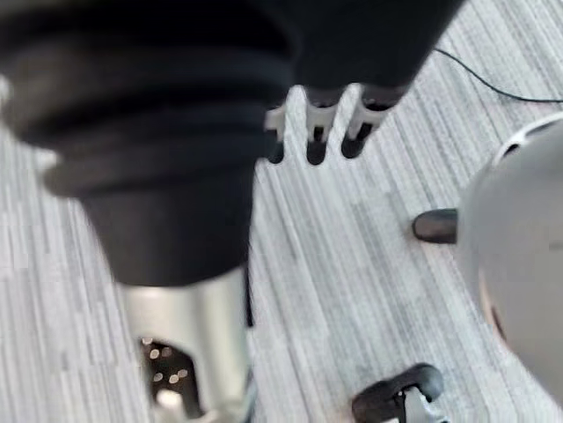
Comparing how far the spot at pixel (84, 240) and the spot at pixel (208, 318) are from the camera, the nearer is the spot at pixel (208, 318).
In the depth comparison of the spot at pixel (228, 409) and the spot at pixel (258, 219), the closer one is the spot at pixel (228, 409).
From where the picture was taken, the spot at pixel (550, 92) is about forty-nine centimetres away.
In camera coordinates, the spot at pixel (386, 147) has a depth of fifty-seven centimetres.
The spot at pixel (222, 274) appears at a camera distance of seven centimetres.
